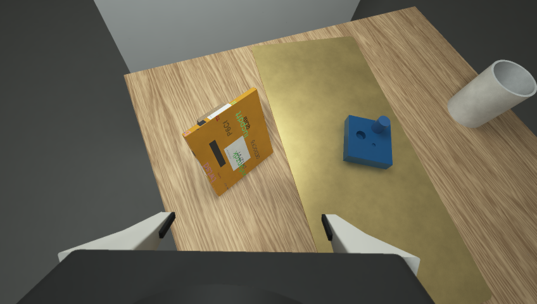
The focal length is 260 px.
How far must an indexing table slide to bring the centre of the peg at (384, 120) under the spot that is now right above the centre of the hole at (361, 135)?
3.8 centimetres.
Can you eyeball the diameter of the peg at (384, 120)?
2.2 centimetres.
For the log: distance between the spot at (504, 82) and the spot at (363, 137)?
31.8 centimetres.
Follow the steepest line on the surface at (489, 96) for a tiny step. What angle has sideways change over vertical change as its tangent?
0°.
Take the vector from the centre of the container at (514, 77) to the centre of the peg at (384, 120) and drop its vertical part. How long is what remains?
24.7 centimetres.
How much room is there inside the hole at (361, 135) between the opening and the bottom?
1.1 centimetres.
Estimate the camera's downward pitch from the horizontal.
64°.
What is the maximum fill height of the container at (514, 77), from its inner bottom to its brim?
10.8 centimetres.
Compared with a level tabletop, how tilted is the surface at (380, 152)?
0°.
